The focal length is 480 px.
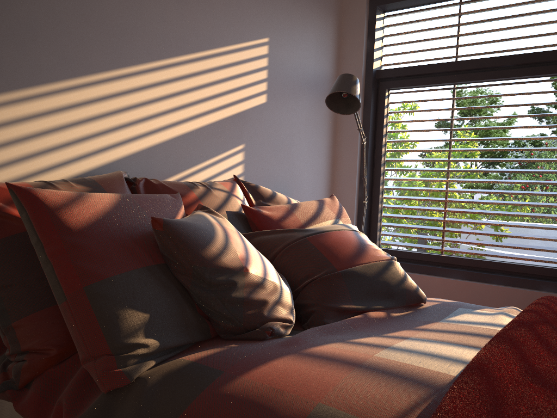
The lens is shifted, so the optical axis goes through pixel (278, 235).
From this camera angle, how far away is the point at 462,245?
3327 mm

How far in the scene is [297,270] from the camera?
187 cm

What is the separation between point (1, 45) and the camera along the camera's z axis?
1680 millimetres

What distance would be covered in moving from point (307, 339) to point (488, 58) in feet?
8.36

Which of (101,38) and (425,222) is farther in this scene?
(425,222)

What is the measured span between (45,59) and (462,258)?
2.72 metres

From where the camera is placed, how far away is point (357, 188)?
360 cm

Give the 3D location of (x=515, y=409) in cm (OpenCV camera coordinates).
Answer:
(46, 34, 94)

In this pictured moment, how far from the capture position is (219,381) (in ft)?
3.89

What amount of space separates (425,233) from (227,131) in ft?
5.45

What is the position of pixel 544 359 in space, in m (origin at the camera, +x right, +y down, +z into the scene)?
(0.64, 0.30, 1.16)

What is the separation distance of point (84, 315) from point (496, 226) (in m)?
2.76

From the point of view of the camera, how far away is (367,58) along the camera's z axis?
11.5 feet

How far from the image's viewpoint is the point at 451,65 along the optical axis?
3229mm

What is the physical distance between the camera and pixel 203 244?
1468mm

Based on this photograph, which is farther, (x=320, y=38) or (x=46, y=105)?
(x=320, y=38)

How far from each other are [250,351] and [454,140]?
256cm

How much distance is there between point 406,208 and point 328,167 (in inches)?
25.3

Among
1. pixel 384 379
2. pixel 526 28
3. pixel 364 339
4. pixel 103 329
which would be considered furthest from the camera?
pixel 526 28

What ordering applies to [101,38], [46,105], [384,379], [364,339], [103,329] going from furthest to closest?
[101,38]
[46,105]
[364,339]
[103,329]
[384,379]

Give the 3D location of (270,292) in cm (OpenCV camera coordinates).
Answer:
(-3, 18, 157)

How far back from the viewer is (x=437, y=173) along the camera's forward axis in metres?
3.39
